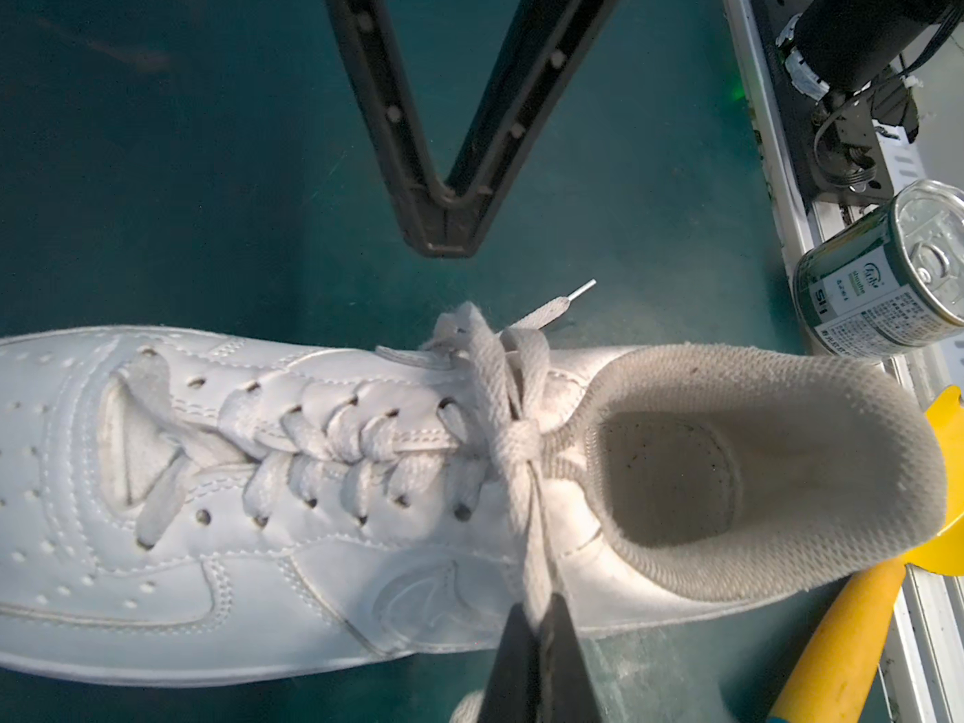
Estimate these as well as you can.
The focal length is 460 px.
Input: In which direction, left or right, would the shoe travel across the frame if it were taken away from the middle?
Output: left
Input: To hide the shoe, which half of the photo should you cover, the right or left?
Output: left
